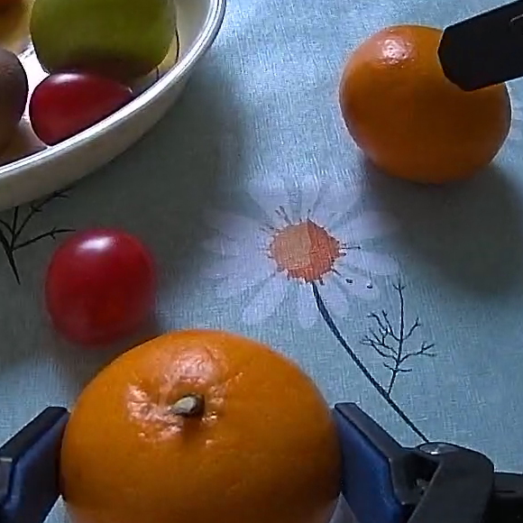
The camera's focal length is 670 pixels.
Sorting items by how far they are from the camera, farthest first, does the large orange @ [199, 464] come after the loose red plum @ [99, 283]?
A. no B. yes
B
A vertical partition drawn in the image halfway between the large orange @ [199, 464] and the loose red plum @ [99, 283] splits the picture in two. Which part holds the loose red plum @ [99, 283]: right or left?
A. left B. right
A
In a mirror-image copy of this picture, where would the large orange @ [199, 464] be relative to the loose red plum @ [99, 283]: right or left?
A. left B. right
A
